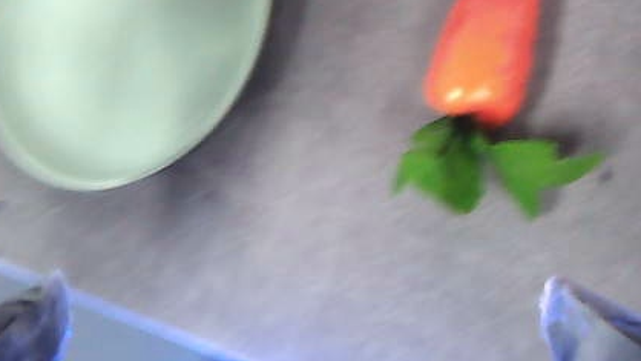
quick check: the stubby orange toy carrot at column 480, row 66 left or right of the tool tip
Right.

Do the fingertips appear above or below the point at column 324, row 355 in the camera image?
Above.

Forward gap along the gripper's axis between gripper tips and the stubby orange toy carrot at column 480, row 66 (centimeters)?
16 cm.

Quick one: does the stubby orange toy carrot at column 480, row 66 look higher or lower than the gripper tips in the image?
Higher.

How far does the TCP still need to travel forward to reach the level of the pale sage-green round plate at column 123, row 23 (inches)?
12 in.

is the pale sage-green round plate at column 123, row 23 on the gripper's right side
Nope.

